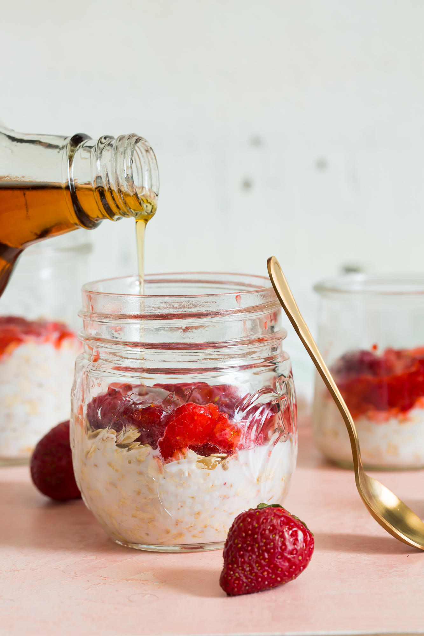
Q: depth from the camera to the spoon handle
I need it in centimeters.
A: 37.0
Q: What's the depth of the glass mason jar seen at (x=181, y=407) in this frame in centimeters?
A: 34.7
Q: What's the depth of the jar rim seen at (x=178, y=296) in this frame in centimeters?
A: 35.5
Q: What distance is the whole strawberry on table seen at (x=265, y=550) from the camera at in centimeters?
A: 32.5
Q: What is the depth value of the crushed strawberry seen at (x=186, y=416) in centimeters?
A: 34.5
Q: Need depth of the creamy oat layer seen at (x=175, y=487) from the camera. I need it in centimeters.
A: 35.0
